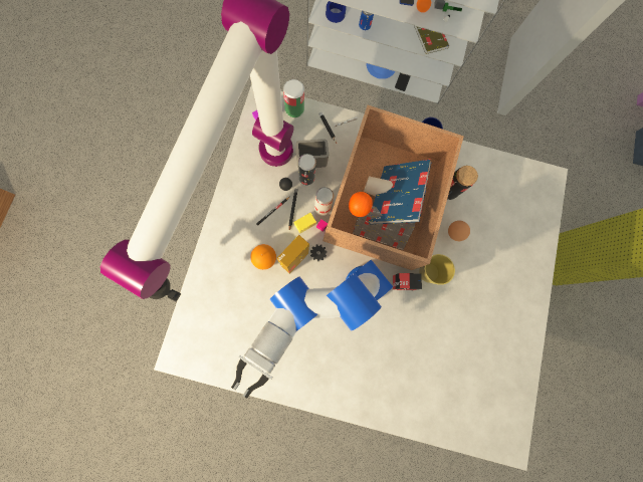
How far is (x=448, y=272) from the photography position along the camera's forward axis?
1.09 metres

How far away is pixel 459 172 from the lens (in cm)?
107.1

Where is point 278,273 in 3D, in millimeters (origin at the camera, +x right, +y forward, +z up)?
(-134, 1132, -102)

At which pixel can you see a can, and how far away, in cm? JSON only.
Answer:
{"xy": [324, 201], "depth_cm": 104.5}

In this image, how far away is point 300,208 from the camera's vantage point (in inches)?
46.29

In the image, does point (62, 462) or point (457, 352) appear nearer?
point (457, 352)

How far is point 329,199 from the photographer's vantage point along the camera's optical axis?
3.434 ft

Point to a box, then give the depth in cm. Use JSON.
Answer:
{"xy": [407, 281], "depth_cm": 106.2}

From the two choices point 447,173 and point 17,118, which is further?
point 17,118

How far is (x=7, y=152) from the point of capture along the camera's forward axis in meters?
2.12

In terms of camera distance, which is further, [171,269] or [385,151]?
[171,269]

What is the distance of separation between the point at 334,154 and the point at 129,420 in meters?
1.75

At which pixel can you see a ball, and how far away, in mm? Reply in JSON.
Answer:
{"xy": [459, 230], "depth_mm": 1122}

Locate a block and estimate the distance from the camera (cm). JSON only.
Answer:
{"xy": [304, 223], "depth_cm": 113.1}

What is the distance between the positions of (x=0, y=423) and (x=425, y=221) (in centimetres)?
232.6

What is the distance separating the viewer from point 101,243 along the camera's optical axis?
2052 mm

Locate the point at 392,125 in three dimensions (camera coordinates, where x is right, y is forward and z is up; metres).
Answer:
(0.218, 1.111, 0.357)

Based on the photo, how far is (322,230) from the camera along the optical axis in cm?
115.6

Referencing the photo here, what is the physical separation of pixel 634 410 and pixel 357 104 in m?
2.39

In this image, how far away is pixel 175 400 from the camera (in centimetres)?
191.6

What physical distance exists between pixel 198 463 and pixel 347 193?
1.64 meters
